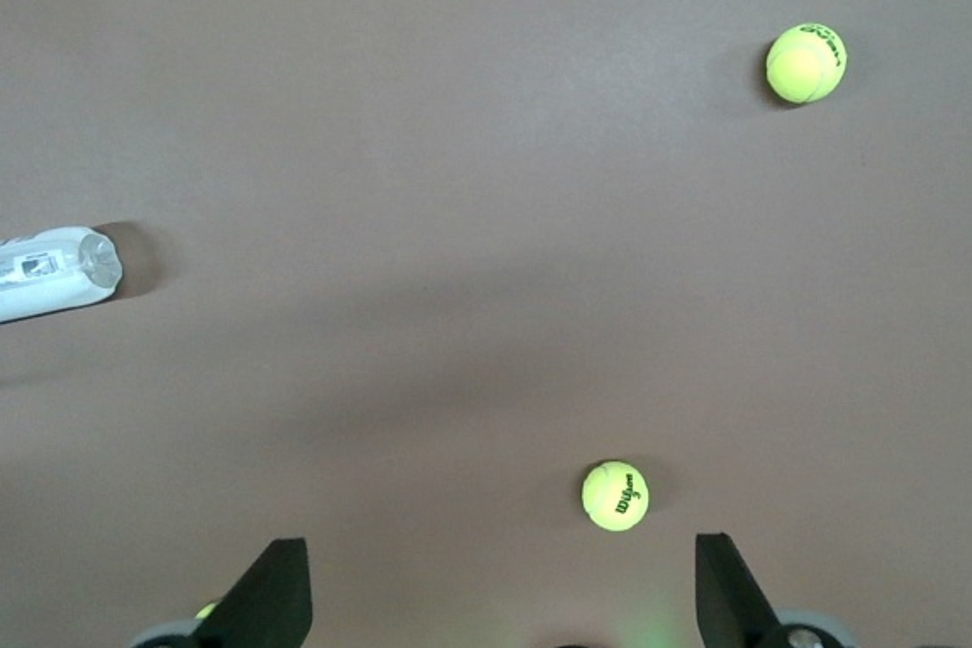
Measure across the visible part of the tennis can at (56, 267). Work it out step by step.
True size ~ 7.5 cm
Opposite edges: (48, 231), (65, 309)
Size in the image = sqrt((65 - 48)**2 + (309 - 231)**2) = 80 px
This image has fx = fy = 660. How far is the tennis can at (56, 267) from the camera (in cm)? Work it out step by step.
Distance = focal length * true size / size in the image = 660 * 7.5 / 80 = 61.9 cm
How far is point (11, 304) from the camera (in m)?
0.61
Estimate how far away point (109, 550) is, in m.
0.74
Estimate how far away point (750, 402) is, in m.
0.69
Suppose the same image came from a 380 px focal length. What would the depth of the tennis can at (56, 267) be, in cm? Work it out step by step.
Distance = focal length * true size / size in the image = 380 * 7.5 / 80 = 35.6 cm
